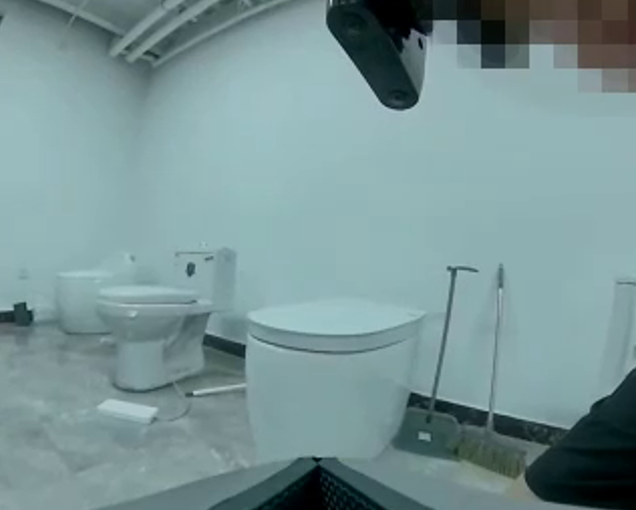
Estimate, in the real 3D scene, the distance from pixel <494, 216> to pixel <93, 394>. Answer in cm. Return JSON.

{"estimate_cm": 183}

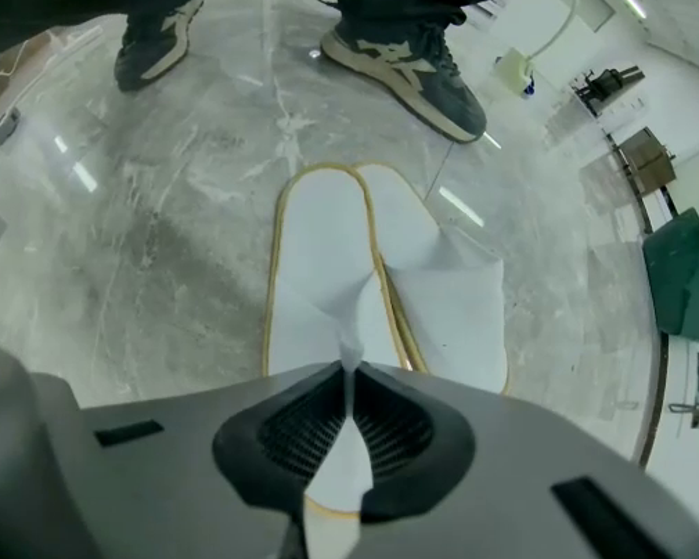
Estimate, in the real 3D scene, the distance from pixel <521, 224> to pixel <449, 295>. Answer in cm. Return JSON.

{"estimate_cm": 21}

